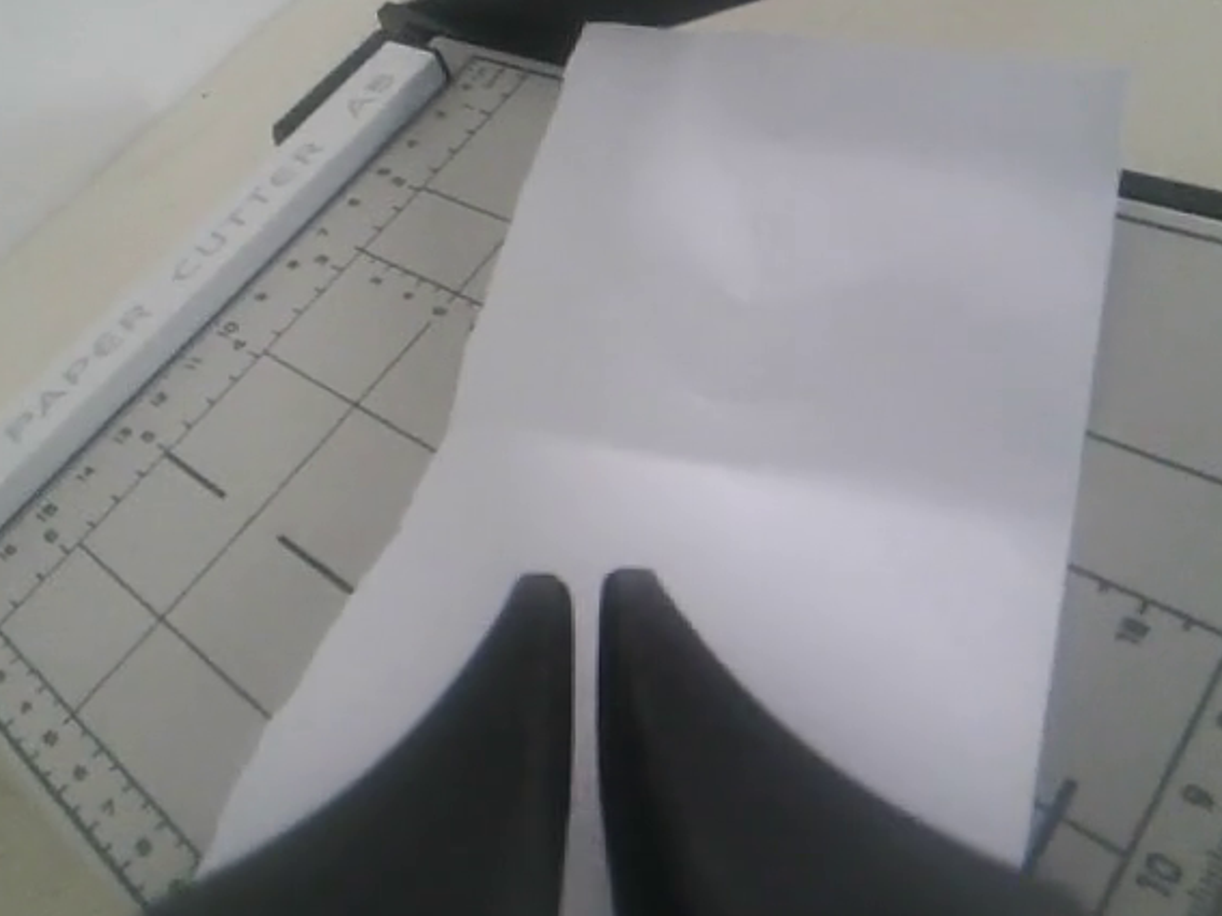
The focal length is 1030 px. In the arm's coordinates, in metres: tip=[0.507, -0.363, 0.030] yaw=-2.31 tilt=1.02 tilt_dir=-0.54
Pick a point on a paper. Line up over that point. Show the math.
Paper: at (776, 369)
Going straight down, the gripper lands at: (628, 733)
Offset right in the image ≈ 0.027 m
Offset up in the image ≈ 0.055 m
Image right, in the arm's axes = (cos(yaw), sin(yaw)) = (cos(-2.31), sin(-2.31)) = (-0.674, -0.739)
Image up, in the arm's axes = (-sin(yaw), cos(yaw)) = (0.739, -0.674)
Move = offset right × image right + offset up × image up = 0.027 × (-0.674, -0.739) + 0.055 × (0.739, -0.674) = (0.022, -0.057) m
Target = tip + move = (0.507, -0.363) + (0.022, -0.057) = (0.529, -0.420) m
Distance to move = √(0.022² + (-0.057)²) = 0.061 m
Lined up to begin with (within 0.02 m)? 0.061 ≥ 0.02, so no
